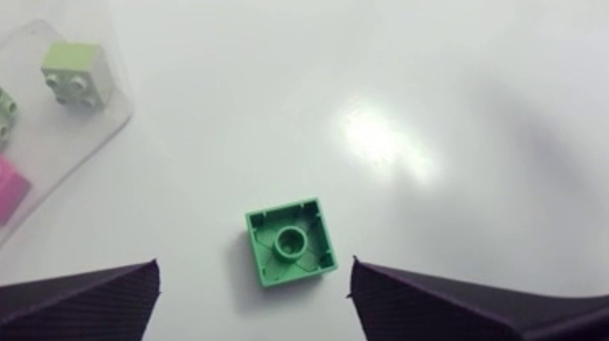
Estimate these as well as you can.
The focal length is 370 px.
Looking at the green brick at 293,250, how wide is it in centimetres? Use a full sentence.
Width-wise, the green brick at 293,250 comes in at 3.2cm.

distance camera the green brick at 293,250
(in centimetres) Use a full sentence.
The estimated depth of the green brick at 293,250 from the camera is 15.7cm.

